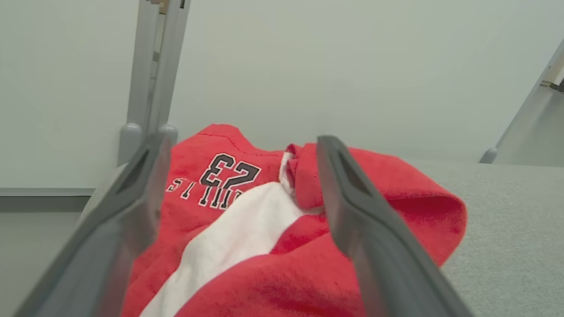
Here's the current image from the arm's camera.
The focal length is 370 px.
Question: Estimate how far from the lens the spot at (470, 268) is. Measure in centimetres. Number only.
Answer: 39.7

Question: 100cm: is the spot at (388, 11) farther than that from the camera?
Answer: nope

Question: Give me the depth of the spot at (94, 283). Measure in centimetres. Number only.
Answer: 6.5

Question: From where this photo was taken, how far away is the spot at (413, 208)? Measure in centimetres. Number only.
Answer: 21.1

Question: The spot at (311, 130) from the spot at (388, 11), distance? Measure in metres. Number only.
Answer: 0.292

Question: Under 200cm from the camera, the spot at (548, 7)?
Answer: yep

